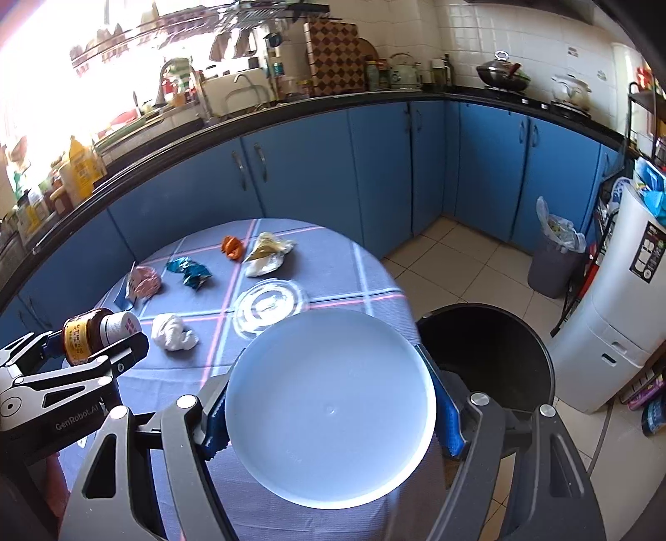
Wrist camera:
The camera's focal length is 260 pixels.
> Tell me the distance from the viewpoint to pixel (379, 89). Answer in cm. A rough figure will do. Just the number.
122
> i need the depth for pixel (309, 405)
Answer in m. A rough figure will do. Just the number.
0.08
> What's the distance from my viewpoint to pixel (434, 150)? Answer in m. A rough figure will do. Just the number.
1.08
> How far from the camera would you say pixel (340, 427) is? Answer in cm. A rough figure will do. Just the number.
8
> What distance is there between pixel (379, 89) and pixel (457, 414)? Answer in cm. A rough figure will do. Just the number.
170
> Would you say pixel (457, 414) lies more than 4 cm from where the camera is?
yes
